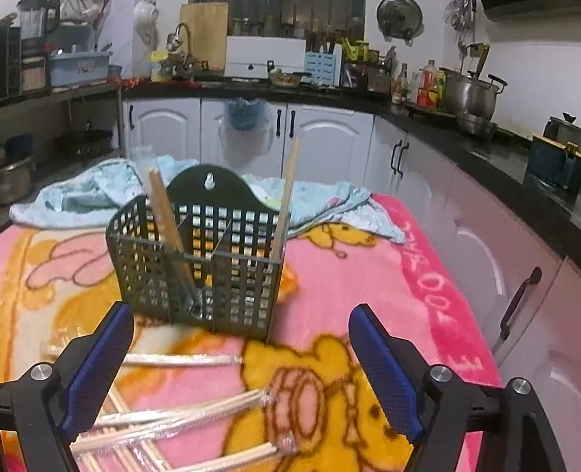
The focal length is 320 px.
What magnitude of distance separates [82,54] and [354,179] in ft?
4.572

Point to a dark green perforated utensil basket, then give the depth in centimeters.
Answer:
(203, 268), 29.0 centimeters

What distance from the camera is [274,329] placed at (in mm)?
340

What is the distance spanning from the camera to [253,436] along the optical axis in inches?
8.85

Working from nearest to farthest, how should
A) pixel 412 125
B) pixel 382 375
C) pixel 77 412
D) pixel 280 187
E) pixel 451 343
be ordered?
pixel 77 412, pixel 382 375, pixel 451 343, pixel 280 187, pixel 412 125

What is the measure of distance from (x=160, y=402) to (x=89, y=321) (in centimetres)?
13.8

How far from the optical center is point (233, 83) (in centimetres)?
163.5

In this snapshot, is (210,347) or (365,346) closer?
(365,346)

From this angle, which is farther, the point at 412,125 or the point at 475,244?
the point at 412,125

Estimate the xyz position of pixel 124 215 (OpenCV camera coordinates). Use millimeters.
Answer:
(-174, -21, 300)

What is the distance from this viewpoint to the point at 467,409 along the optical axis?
0.063m

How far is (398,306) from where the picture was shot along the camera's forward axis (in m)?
0.394

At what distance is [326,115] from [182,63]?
3.140 feet

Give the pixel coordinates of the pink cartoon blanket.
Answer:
(373, 299)

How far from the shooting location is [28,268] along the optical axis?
1.137 ft

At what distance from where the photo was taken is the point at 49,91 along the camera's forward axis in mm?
821

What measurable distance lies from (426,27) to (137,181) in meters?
1.935

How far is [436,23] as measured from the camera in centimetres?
150.2

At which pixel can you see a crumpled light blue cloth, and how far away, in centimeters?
(121, 191), 54.1 centimeters

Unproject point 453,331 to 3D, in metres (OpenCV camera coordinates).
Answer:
(0.210, 0.120, 0.352)
